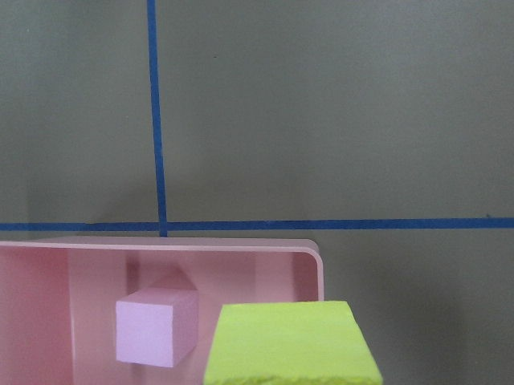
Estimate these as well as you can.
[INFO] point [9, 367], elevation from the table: 8.5 centimetres
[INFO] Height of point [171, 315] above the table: 6.5 centimetres
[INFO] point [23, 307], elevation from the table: 6.6 centimetres
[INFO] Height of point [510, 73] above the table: 0.0 centimetres
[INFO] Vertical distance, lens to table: 39.1 centimetres
